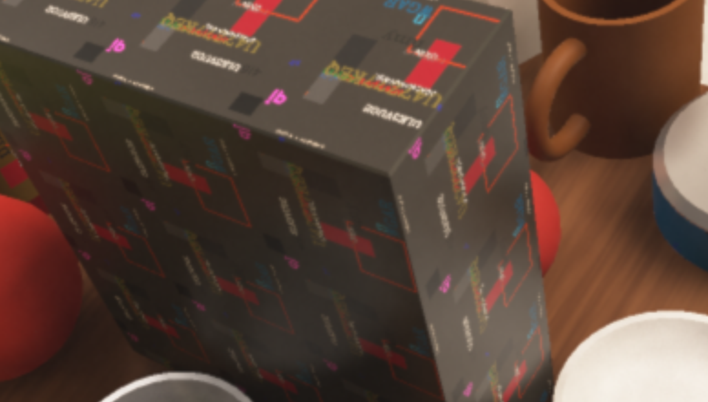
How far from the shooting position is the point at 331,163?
1.024 ft

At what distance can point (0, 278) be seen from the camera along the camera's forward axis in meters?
0.480

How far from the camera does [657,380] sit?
1.527ft

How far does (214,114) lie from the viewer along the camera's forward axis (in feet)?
1.075

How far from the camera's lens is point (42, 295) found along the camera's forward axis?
1.606ft

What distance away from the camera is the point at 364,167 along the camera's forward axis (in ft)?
1.001

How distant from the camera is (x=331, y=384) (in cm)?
42.6

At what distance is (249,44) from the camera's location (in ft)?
1.125
